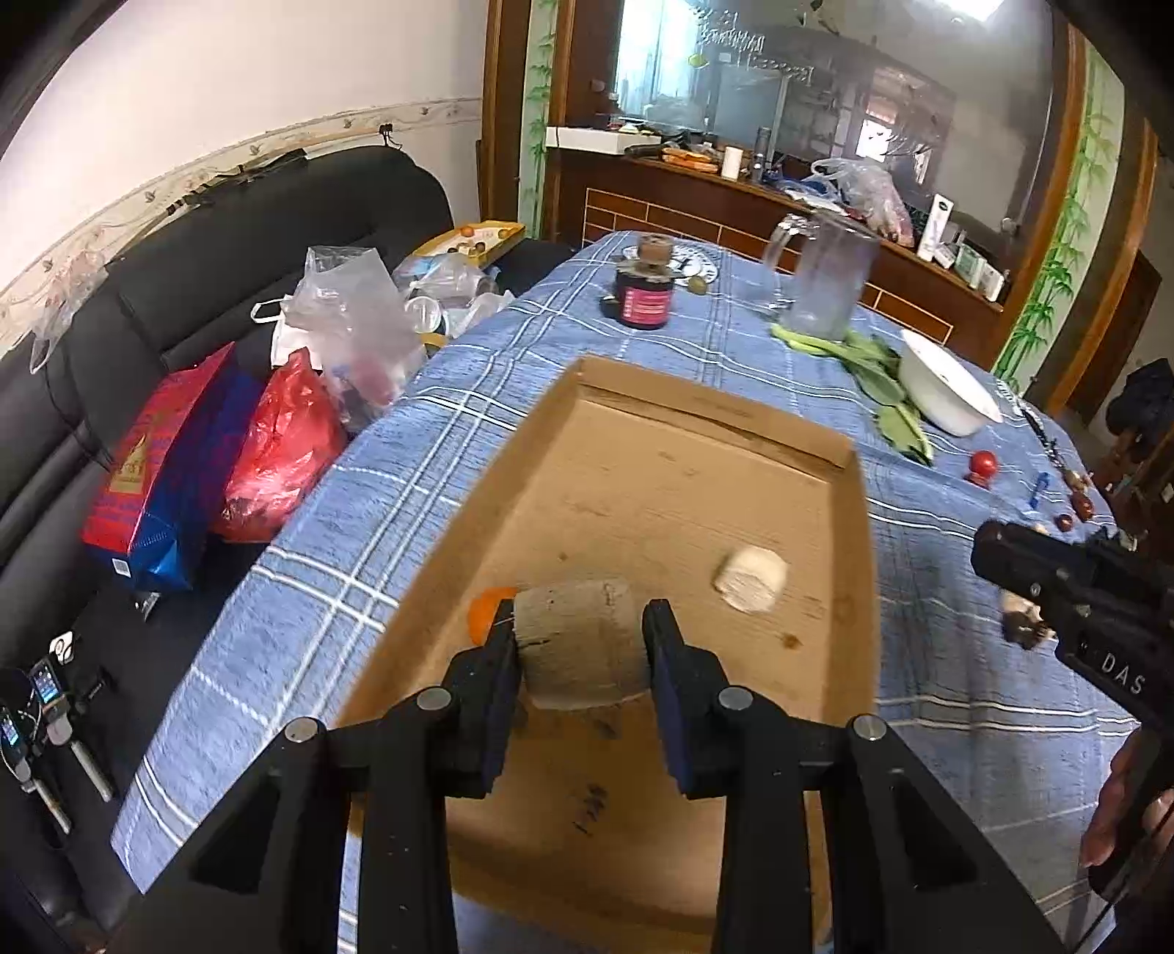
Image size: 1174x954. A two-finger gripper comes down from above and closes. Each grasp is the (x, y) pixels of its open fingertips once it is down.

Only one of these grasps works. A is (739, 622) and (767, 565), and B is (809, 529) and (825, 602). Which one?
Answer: A

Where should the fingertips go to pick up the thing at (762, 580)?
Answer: [[701, 559], [790, 613]]

